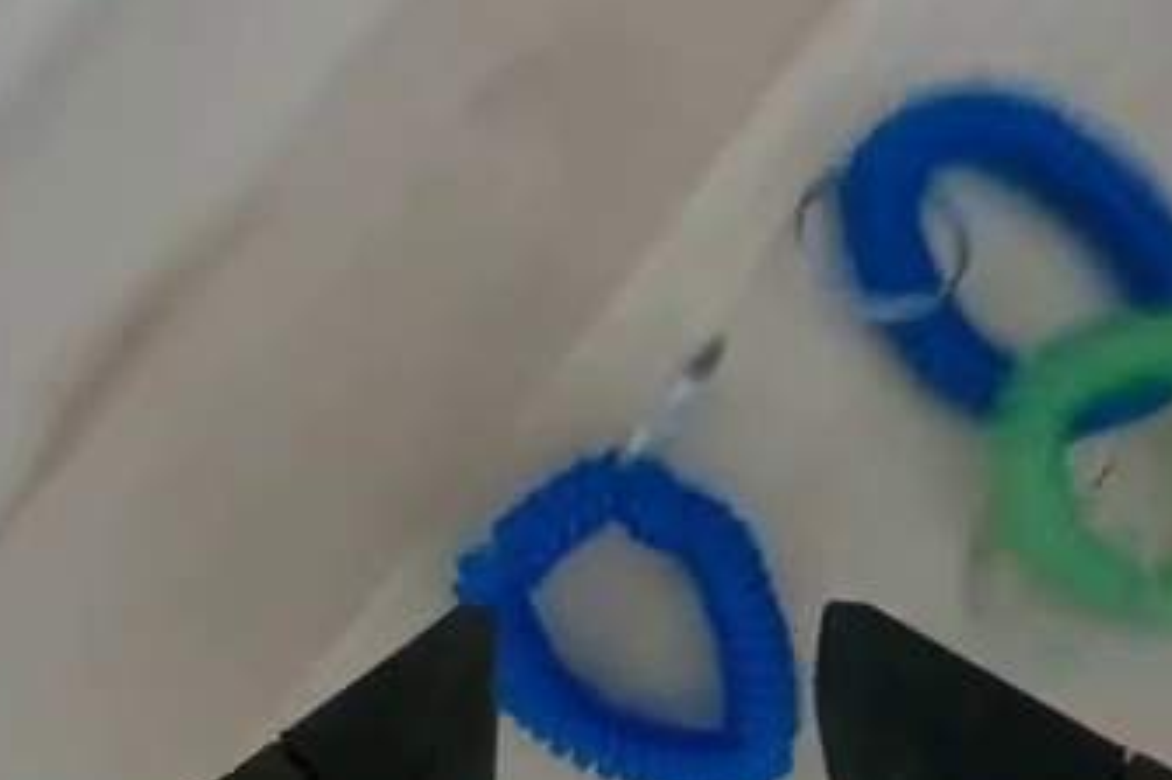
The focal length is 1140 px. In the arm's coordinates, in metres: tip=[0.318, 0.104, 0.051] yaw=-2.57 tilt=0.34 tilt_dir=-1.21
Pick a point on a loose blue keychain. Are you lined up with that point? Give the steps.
Loose blue keychain: at (627, 624)
Going straight down, the gripper lands at: (568, 587)
Offset right in the image: about 0.009 m
Offset up in the image: about -0.006 m
Image right, in the arm's axes = (cos(yaw), sin(yaw)) = (cos(-2.57), sin(-2.57)) = (-0.841, -0.541)
Image up, in the arm's axes = (-sin(yaw), cos(yaw)) = (0.541, -0.841)
Move = offset right * image right + offset up * image up = 0.009 * (-0.841, -0.541) + (-0.006) * (0.541, -0.841) = (-0.011, 0.000) m
Target = tip + move = (0.318, 0.104) + (-0.011, 0.000) = (0.307, 0.104) m
Length of the move = sqrt((-0.011)^2 + 0.000^2) = 0.011 m
Lined up (within 0.02 m)? 0.011 < 0.02, so yes
